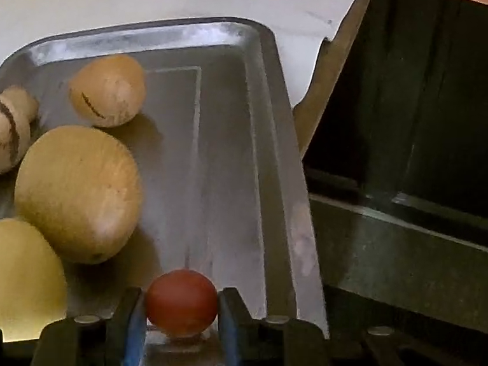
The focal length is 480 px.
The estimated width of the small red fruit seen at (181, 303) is 0.022 m.
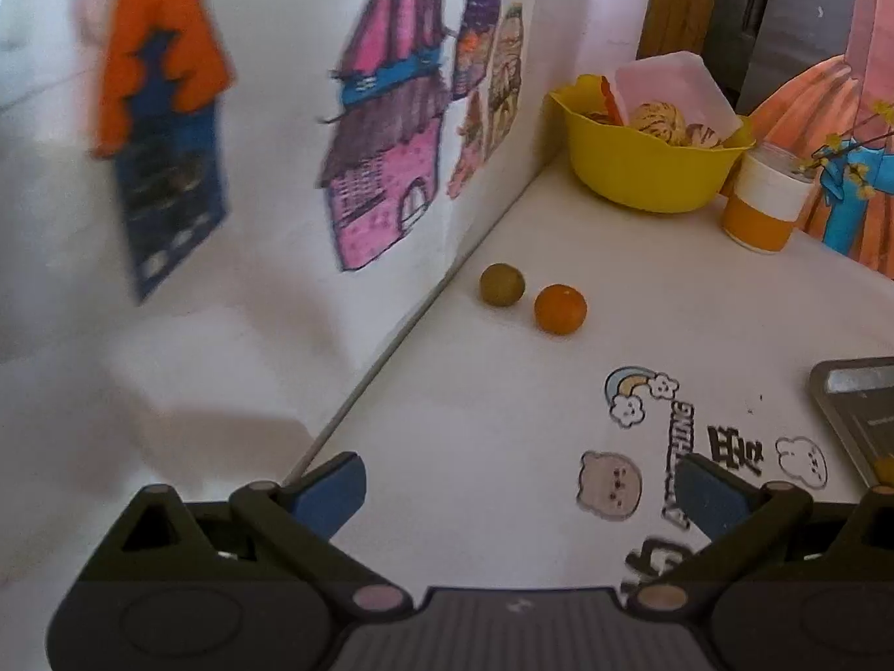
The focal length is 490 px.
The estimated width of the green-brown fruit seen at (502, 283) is 0.030 m.
